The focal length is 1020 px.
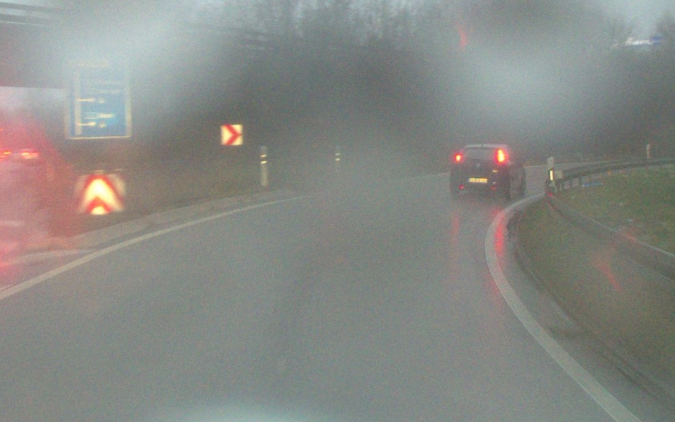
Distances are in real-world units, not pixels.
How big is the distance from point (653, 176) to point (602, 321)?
25032 millimetres

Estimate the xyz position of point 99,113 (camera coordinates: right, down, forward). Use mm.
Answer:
(-9554, -3716, 40584)

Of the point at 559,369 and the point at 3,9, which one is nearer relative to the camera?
the point at 559,369

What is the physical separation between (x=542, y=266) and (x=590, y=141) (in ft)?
23.1

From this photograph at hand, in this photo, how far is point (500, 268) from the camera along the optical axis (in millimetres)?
13565

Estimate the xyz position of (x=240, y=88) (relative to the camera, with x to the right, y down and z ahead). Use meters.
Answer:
(-2.49, -2.98, 25.94)

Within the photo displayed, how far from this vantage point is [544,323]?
965cm

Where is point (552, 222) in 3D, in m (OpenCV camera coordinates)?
(3.74, 0.17, 18.14)

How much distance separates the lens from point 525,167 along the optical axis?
20.1 metres

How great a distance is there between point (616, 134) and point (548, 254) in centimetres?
659

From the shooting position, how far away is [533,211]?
20.0 metres

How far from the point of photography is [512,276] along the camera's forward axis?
1258 cm

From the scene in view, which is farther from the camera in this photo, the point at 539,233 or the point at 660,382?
the point at 539,233

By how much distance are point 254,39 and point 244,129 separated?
220 cm

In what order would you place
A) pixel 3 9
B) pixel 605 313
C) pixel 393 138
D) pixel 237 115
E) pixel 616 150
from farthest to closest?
pixel 393 138, pixel 3 9, pixel 237 115, pixel 616 150, pixel 605 313

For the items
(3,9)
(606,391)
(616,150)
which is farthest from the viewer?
(3,9)

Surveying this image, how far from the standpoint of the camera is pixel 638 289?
33.2ft

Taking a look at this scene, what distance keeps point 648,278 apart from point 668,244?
2091mm

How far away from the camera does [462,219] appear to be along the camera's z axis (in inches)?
1089

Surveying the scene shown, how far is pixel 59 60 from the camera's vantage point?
131ft

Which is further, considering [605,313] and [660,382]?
[605,313]

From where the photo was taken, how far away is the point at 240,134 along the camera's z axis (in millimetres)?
26004

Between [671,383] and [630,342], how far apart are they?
1.32 meters
